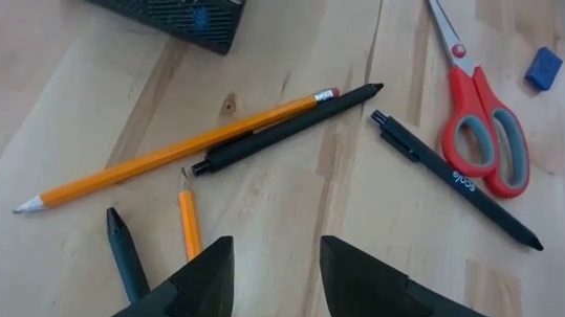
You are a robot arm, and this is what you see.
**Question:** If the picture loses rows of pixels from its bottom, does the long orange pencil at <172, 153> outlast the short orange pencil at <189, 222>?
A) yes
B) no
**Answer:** A)

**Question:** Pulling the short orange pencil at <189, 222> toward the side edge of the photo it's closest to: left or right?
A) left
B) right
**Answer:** A)

